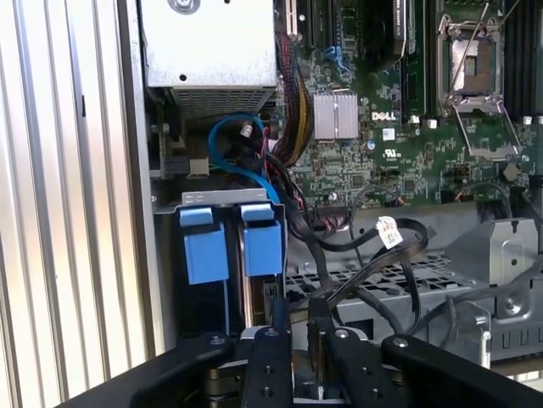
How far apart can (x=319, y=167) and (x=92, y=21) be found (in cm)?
22.2

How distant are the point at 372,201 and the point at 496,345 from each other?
164 mm

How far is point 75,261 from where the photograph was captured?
0.147 m

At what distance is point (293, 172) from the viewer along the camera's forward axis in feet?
1.047

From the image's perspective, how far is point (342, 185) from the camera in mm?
331

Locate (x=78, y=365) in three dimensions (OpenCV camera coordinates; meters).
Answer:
(-0.090, 0.073, 0.154)

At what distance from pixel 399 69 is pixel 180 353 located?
33.1 cm

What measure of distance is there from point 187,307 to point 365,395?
0.677 ft

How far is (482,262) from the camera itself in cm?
28.4

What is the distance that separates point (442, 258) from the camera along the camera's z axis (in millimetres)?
364

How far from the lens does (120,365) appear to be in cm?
15.9

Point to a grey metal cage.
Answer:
(400, 280)

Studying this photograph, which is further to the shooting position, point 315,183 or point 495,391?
point 315,183

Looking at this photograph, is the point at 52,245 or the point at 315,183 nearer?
the point at 52,245

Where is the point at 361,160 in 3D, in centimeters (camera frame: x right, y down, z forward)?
(8.9, -4.7, 33.2)

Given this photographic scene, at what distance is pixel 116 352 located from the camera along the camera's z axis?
0.517 feet

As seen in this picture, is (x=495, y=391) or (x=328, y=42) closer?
(x=495, y=391)

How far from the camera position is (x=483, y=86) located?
0.349m
